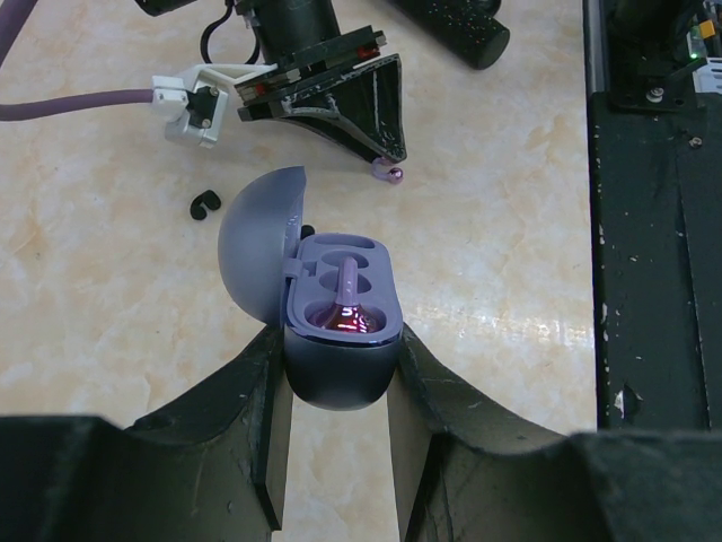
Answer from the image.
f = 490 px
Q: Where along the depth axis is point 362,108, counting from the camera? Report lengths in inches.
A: 13.9 in
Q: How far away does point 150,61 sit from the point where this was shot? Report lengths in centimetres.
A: 47.4 cm
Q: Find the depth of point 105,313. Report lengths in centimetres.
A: 36.6 cm
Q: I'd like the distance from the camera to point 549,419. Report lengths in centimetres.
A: 33.2 cm
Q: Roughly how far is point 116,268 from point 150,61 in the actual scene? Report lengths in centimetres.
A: 22.7 cm
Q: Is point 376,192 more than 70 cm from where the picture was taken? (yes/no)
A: no
